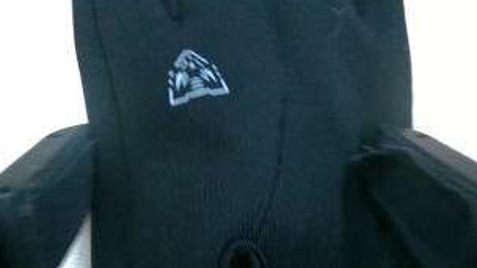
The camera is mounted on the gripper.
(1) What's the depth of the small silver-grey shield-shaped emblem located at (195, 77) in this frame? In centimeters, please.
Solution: The small silver-grey shield-shaped emblem located at (195, 77) lies at roughly 10cm from the camera.
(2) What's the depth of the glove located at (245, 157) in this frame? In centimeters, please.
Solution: The glove located at (245, 157) lies at roughly 9cm from the camera.
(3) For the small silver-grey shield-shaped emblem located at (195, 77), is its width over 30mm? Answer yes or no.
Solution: No
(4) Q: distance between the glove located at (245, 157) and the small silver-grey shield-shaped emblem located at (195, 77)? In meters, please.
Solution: Between the glove located at (245, 157) and the small silver-grey shield-shaped emblem located at (195, 77), the distance is 0.03m.
